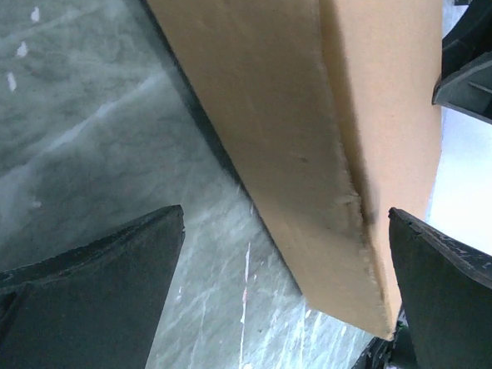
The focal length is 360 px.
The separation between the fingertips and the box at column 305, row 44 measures 0.072 metres.
